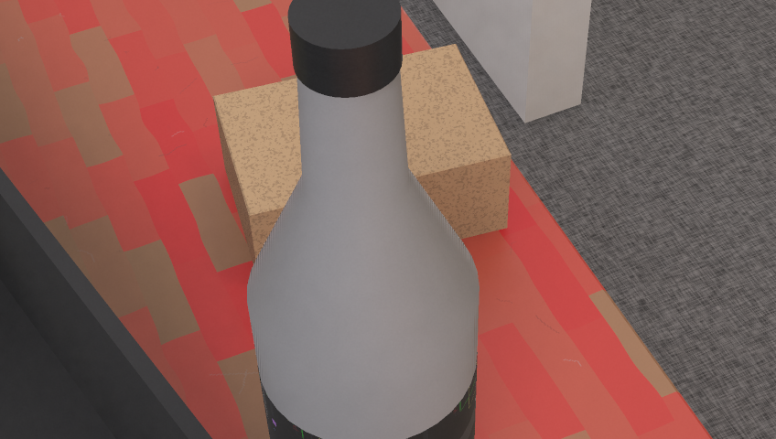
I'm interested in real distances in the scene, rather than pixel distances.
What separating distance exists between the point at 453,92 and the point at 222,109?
0.118m

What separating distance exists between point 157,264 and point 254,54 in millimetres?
166

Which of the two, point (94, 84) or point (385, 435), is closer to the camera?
point (385, 435)

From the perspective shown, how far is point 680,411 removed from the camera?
631 millimetres

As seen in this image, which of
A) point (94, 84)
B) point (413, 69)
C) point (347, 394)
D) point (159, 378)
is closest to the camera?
point (347, 394)

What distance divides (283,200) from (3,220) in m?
0.130

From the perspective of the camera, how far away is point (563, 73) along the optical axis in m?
1.943

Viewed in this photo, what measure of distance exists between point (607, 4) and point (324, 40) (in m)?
1.870

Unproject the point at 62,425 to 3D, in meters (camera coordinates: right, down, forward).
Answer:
(-0.150, 0.095, 0.630)

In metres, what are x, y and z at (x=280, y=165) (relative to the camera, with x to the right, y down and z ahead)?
(-0.052, -0.026, 0.666)

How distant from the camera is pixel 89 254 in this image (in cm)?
70.5

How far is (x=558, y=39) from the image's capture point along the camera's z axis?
1.890 meters

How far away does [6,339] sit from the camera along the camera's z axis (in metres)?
0.665

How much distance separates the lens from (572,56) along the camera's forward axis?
1.926 m

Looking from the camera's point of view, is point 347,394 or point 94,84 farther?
point 94,84

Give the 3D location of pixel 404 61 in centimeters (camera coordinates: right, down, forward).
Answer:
(0.8, -8.3, 71.4)

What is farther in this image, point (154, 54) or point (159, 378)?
point (154, 54)

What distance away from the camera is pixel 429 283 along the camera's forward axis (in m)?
0.417

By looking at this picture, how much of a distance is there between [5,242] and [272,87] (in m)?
0.162

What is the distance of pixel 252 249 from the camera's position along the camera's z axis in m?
0.679

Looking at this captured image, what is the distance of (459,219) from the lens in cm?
69.2

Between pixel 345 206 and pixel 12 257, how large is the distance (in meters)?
0.280

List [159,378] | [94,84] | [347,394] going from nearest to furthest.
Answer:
1. [347,394]
2. [159,378]
3. [94,84]
